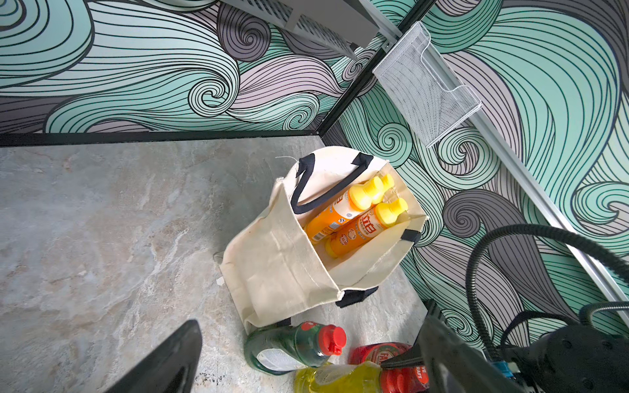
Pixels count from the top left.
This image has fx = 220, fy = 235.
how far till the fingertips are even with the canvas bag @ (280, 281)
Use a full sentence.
In the gripper's forward direction, the gap from the tips to the canvas bag @ (280, 281) measures 157 millimeters.

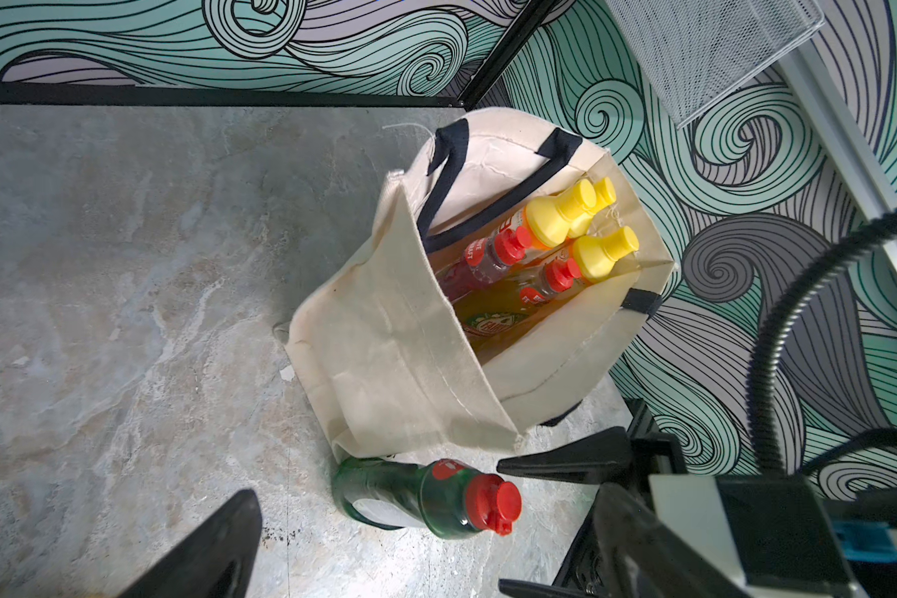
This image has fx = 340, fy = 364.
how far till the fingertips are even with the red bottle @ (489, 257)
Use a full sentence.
In the gripper's forward direction, the gap from the tips to the red bottle @ (489, 257) measures 246 millimeters.

